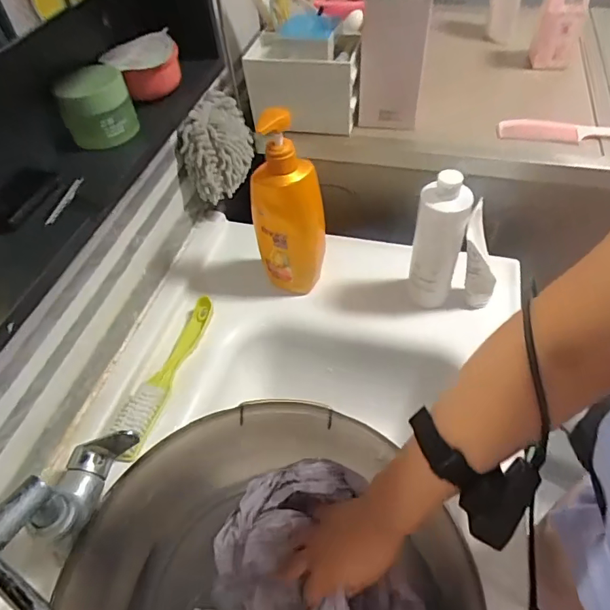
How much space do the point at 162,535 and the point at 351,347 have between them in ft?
1.053

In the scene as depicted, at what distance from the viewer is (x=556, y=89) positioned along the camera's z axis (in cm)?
80.9

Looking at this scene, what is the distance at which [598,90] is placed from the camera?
806 millimetres

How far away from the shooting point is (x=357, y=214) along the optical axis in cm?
76.2

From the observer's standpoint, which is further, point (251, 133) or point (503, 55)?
point (503, 55)

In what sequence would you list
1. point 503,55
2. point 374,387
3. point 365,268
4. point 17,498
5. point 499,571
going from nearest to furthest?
1. point 17,498
2. point 499,571
3. point 374,387
4. point 365,268
5. point 503,55

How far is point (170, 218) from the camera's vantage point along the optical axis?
2.269ft

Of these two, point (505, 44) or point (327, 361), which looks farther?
point (505, 44)

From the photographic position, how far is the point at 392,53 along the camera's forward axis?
61.4 cm

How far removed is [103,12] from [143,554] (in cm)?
54.2

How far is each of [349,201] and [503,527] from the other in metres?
0.524

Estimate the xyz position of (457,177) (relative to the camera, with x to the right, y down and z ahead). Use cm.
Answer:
(17.0, -14.3, 52.4)

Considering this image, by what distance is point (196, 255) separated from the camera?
2.347 feet

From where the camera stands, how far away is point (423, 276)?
23.87 inches

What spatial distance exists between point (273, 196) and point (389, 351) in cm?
25.9

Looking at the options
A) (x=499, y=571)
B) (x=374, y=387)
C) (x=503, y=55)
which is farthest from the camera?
(x=503, y=55)

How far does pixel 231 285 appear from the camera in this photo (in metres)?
0.709

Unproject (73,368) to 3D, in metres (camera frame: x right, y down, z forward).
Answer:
(-0.257, 0.071, 0.523)

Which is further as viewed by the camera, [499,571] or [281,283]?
[281,283]

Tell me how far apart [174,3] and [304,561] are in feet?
1.865

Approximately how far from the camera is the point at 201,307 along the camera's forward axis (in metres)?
0.660

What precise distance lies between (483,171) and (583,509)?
45.5 centimetres

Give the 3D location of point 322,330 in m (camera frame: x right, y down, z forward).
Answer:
(0.025, 0.036, 0.654)
